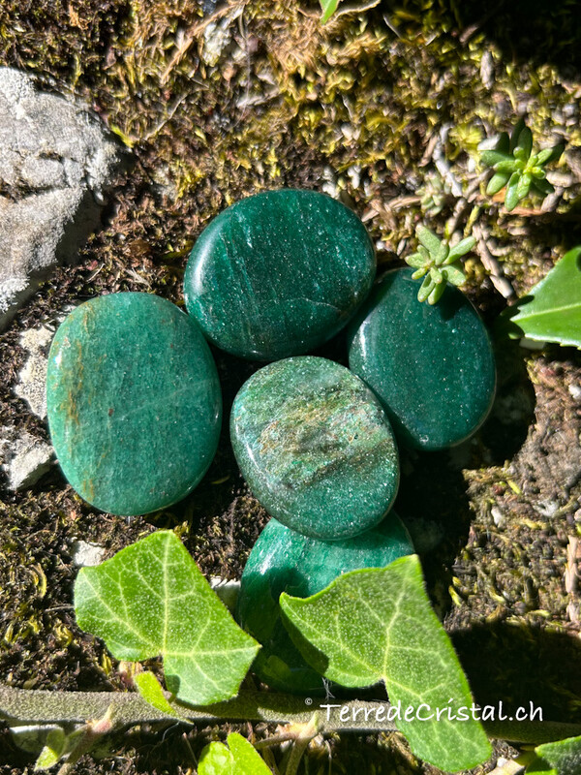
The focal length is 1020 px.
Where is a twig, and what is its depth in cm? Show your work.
Position in the image: (493, 265)
Opposite edges: (473, 227), (510, 299)
Apparent size = √((510 - 473)² + (299 - 227)²) = 81 px
Physical size ≈ 1.8 cm
Distance from the camera = focal length × physical size / apparent size = 1020 × 1.8 / 81 = 22.7 cm
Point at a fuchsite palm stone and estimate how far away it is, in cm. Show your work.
Position in the image: (132, 402)
Opposite edges: (122, 294), (141, 512)
Apparent size = √((141 - 122)² + (512 - 294)²) = 219 px
Physical size ≈ 4.7 cm
Distance from the camera = focal length × physical size / apparent size = 1020 × 4.7 / 219 = 21.9 cm
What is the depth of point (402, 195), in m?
0.230
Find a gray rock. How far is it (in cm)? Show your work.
Position in the image: (35, 369)
Opposite edges: (33, 413), (37, 328)
Apparent size = √((37 - 33)² + (413 - 328)²) = 85 px
Physical size ≈ 1.9 cm
Distance from the camera = focal length × physical size / apparent size = 1020 × 1.9 / 85 = 22.8 cm
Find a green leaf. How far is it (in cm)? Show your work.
Position in the image: (166, 619)
Opposite edges: (102, 563), (241, 681)
Apparent size = √((241 - 102)² + (681 - 563)²) = 182 px
Physical size ≈ 3.4 cm
Distance from the camera = focal length × physical size / apparent size = 1020 × 3.4 / 182 = 19.1 cm
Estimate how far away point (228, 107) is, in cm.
22.4
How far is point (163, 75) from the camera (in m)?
0.222
